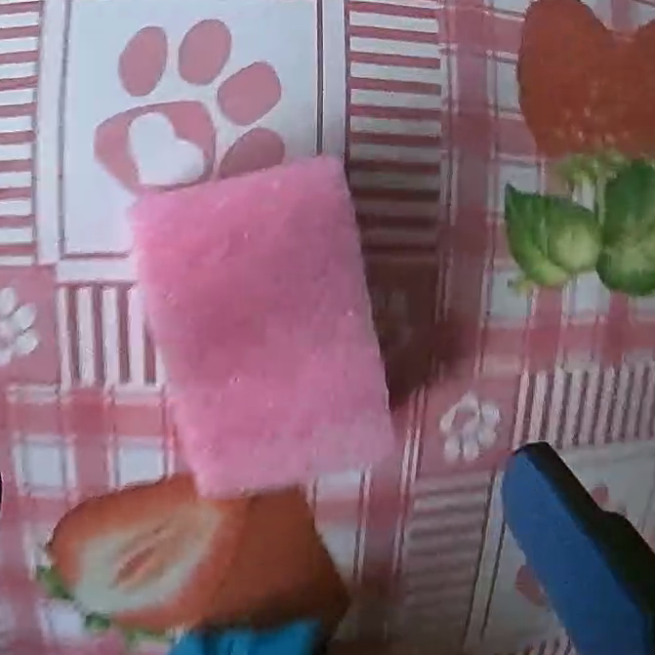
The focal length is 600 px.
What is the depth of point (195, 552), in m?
0.151
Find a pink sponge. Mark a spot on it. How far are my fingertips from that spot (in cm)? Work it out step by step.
Where the fingertips would meet: pixel (249, 434), depth ≈ 13.1 cm
Pink sponge: pixel (246, 266), depth ≈ 11.9 cm
Ahead = object depth - fingertip depth = 11.9 - 13.1 = -1.2 cm
Right of the fingertips ≈ -0.1 cm
Down from the fingertips ≈ -3.7 cm
Distance = √(ahead² + right² + down²) = √((-1.2)² + (-0.1)² + (-3.7)²) = 3.9 cm
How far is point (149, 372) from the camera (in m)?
0.144
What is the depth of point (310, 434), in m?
0.127
